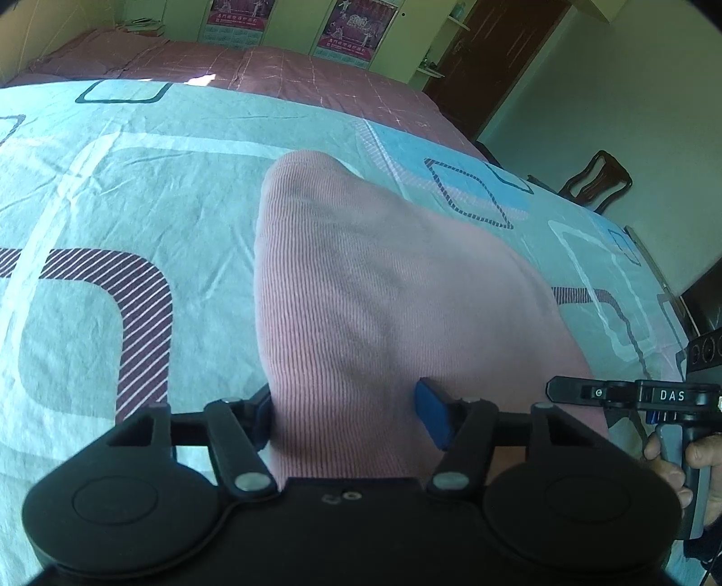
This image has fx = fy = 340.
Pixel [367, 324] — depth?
I'd say 14.5 cm.
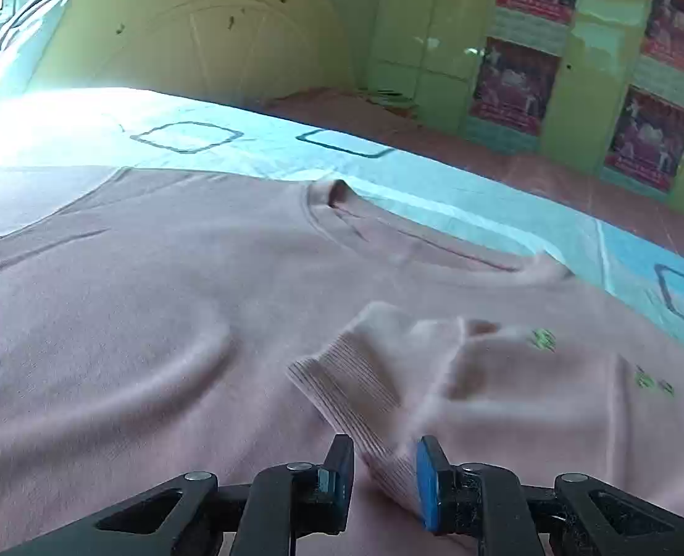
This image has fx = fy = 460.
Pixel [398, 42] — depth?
I'd say 233.4 cm.
